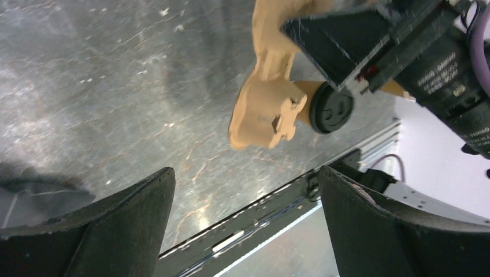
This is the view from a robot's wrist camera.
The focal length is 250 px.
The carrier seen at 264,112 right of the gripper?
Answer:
Yes.
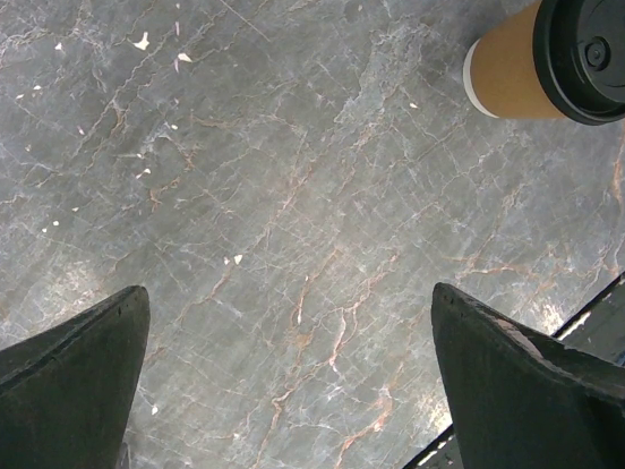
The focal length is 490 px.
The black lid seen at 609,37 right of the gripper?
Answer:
Yes.
